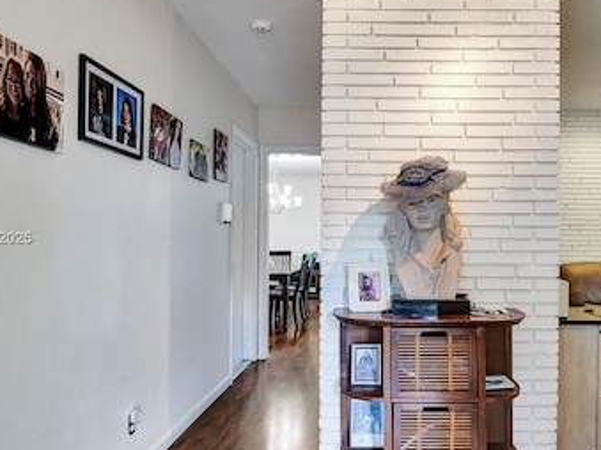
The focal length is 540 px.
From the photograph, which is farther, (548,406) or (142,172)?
(142,172)

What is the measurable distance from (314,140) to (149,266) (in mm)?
2745

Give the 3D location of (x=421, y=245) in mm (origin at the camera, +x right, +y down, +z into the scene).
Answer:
(471, 80, 2033)

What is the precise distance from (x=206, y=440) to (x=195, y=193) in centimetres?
157

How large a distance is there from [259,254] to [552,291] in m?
3.54

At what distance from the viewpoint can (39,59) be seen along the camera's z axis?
2039mm

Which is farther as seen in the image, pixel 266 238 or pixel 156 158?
pixel 266 238

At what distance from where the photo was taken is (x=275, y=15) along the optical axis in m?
3.23

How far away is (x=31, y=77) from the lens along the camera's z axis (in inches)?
78.1

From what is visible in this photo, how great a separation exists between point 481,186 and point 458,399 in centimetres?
88

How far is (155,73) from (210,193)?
1.18 meters

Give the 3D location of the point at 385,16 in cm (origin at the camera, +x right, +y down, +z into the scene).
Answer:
(36, -87, 224)

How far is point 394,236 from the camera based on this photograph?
210 cm

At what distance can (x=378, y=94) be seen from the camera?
2.24 m

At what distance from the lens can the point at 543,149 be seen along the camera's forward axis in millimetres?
2140

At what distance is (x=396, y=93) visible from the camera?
7.32 feet

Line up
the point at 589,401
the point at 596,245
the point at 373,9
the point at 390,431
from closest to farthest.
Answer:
1. the point at 390,431
2. the point at 373,9
3. the point at 589,401
4. the point at 596,245

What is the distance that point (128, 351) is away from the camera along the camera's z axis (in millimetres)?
2704

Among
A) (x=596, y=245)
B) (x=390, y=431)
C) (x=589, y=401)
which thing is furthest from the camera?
(x=596, y=245)

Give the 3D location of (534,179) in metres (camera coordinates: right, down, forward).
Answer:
(0.98, -0.19, 2.15)

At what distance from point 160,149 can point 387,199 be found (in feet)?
4.75

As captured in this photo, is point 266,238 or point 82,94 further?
point 266,238

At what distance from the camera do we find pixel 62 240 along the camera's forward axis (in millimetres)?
2181
